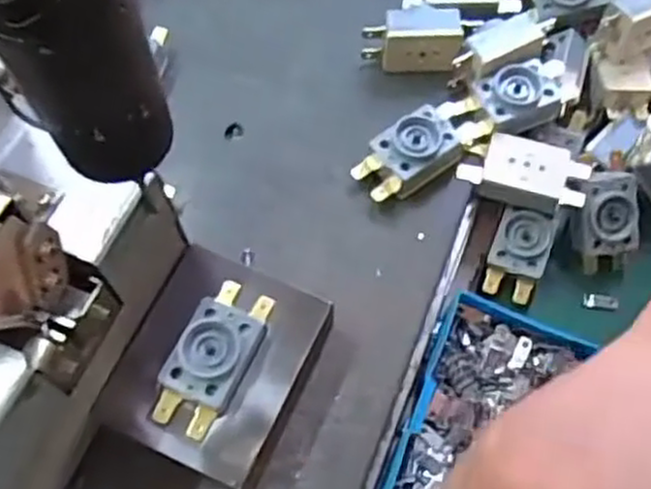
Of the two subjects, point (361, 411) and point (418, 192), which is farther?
point (418, 192)

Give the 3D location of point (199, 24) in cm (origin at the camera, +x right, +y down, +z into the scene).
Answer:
(-6.7, -11.6, 38.5)

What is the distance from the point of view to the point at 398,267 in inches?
12.95

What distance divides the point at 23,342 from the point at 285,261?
0.419 feet

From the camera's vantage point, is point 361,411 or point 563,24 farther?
point 563,24

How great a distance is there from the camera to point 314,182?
0.35 metres

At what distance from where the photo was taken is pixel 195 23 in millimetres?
385

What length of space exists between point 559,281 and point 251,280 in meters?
0.16

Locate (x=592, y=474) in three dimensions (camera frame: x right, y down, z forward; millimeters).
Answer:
(78, 68, 211)

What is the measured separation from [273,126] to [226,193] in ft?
0.15

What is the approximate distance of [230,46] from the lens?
1.249 feet

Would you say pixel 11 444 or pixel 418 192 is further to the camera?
pixel 418 192

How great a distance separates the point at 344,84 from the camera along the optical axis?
371 mm

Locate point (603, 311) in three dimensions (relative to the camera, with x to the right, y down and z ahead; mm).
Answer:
(136, 33, 352)

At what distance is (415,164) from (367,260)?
49 millimetres

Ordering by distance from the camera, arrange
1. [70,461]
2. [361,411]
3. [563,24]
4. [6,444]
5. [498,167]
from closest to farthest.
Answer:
[6,444]
[70,461]
[361,411]
[498,167]
[563,24]

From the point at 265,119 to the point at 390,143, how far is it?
2.75 inches

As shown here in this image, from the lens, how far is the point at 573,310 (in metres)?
0.35

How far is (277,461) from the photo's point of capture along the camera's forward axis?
295 mm

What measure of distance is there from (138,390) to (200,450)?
3.4cm

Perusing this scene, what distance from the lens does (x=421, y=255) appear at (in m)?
0.33

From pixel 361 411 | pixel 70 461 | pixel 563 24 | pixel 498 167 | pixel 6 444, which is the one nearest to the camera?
pixel 6 444

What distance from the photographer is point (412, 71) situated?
1.224ft
